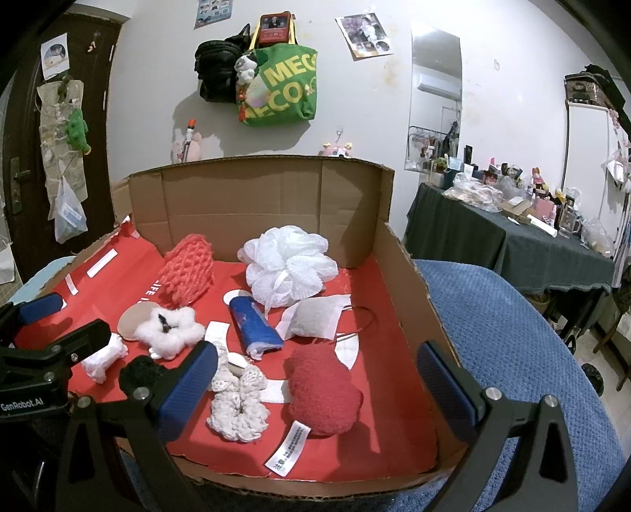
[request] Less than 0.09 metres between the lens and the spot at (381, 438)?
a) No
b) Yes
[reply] a
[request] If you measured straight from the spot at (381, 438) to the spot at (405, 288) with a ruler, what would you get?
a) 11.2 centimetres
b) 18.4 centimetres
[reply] a
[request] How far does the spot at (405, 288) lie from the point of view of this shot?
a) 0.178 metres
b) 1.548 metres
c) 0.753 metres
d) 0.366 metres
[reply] a
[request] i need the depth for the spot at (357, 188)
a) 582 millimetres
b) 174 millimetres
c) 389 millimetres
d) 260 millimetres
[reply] d
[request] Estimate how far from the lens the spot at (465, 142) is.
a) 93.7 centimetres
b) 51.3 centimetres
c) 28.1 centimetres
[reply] a
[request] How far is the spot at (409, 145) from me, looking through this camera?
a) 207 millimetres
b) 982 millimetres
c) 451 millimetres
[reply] b
